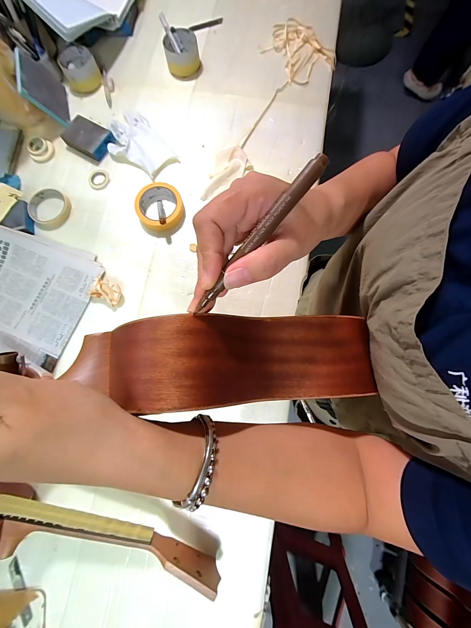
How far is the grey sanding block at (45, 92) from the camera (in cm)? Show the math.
Endpoints: (15, 48), (67, 126)
Real span ≈ 21.9 cm
Span in the image = √((67 - 15)² + (126 - 48)²) = 94 px
Focal length ≈ 250 px
Depth = focal length · real span / span in the image = 250 · 21.9 / 94 = 58.2 cm
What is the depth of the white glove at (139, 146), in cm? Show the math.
Endpoints: (113, 120), (160, 173)
Real span ≈ 16.5 cm
Span in the image = √((160 - 113)² + (173 - 120)²) = 71 px
Depth = focal length · real span / span in the image = 250 · 16.5 / 71 = 58.1 cm
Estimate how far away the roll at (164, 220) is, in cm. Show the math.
Endpoints: (134, 207), (184, 207)
Real span ≈ 11.0 cm
Span in the image = 184 - 134 = 50 px
Depth = focal length · real span / span in the image = 250 · 11.0 / 50 = 55.0 cm
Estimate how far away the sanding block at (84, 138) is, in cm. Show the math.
Endpoints: (65, 128), (107, 152)
Real span ≈ 11.6 cm
Span in the image = √((107 - 65)² + (152 - 128)²) = 48 px
Depth = focal length · real span / span in the image = 250 · 11.6 / 48 = 60.4 cm
